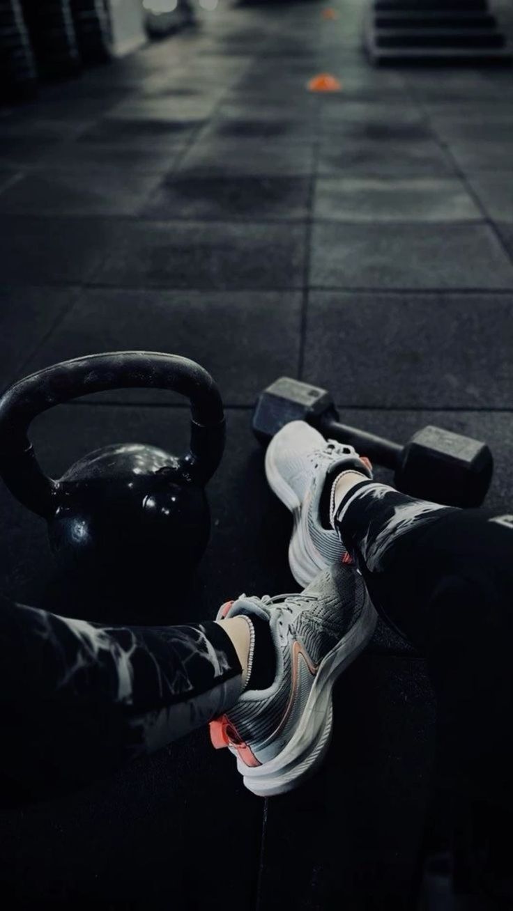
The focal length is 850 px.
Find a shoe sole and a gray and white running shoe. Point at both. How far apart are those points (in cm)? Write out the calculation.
Shoe sole: at (311, 718), depth ≈ 84.5 cm
Gray and white running shoe: at (300, 680), depth ≈ 84.9 cm
Offset in the image plane ≈ 3.9 cm
Depth offset = 84.9 − 84.5 = 0.4 cm
Total distance = √(offset in the image plane² + depth offset²) = √(3.9² + 0.4²) = 3.9 cm
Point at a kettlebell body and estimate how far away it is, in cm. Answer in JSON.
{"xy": [128, 513], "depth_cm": 91.3}
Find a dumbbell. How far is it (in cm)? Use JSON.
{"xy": [410, 462], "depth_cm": 108.3}
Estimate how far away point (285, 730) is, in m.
0.822
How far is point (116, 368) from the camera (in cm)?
83.1
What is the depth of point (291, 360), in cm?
149.4
